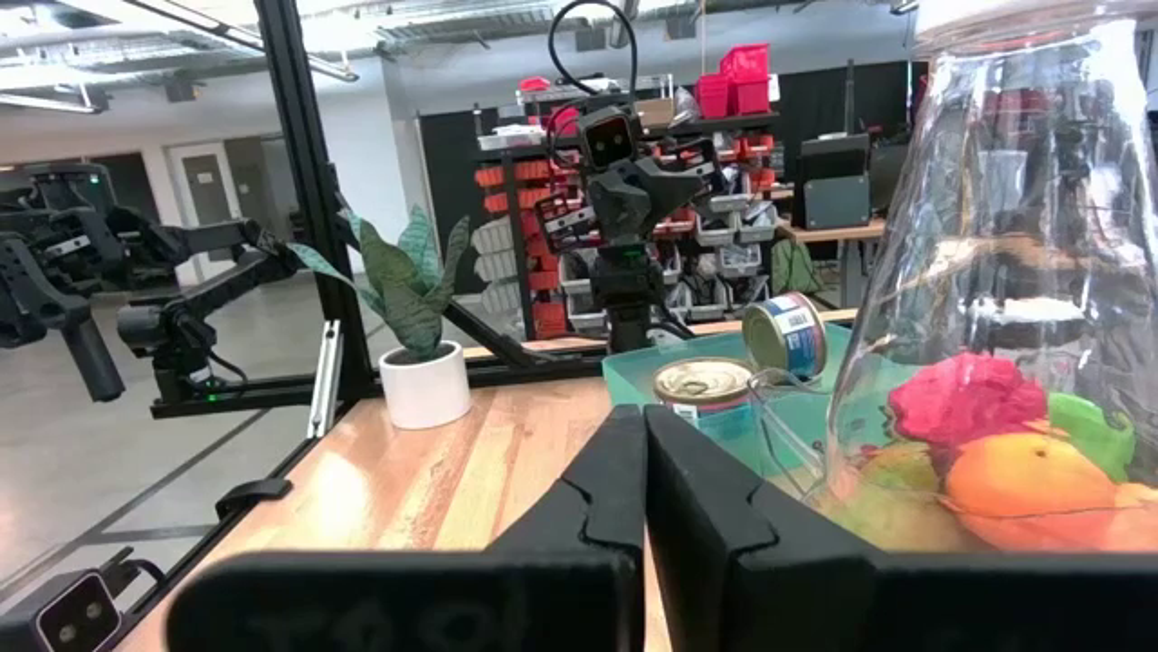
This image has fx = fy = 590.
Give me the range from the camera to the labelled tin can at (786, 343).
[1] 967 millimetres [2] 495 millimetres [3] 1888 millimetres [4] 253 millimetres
[2] 495 millimetres
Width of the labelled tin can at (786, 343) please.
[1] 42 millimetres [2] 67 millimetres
[2] 67 millimetres
